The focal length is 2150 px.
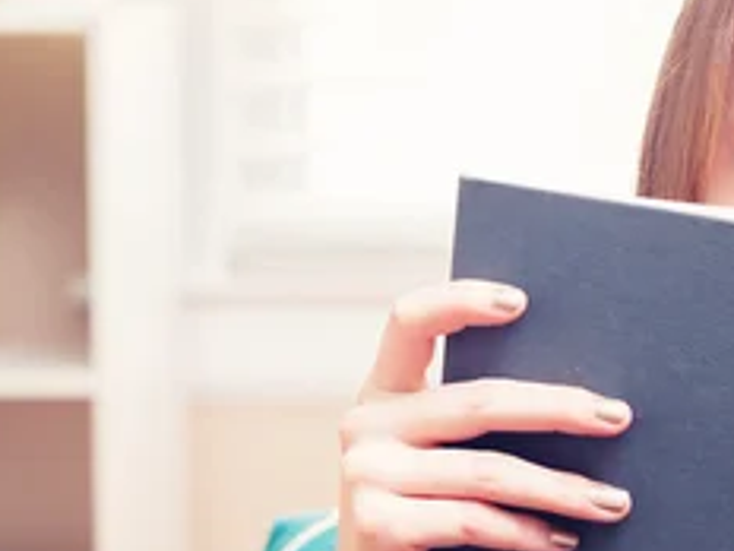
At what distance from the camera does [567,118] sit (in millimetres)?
2523

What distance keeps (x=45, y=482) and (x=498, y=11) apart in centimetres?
77

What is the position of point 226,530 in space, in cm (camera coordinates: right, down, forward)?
(-17, 30, 253)

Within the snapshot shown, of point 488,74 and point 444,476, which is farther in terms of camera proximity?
point 488,74

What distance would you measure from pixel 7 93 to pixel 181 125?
0.20m

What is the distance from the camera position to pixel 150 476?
7.78 ft

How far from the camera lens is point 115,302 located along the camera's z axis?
2286mm

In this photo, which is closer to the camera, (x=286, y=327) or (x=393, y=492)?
(x=393, y=492)

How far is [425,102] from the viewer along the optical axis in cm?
255

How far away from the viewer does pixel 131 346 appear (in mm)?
2310

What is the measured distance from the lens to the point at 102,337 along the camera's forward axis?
7.50ft

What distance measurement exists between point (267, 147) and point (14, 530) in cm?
55

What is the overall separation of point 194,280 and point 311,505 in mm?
295

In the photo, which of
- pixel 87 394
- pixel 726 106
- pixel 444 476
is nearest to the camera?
pixel 444 476

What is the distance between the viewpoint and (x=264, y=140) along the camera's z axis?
2.57 m

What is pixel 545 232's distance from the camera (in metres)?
0.78

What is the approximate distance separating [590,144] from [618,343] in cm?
177

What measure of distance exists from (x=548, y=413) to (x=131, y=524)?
1.60 m

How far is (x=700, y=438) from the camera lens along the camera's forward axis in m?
0.76

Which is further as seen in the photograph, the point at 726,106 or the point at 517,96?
the point at 517,96

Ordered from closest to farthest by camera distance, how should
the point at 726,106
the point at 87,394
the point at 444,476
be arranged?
the point at 444,476 → the point at 726,106 → the point at 87,394

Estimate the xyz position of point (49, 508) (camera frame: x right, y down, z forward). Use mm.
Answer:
(-377, 276, 2567)

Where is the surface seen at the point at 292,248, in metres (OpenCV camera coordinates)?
(-0.09, -0.03, 2.58)
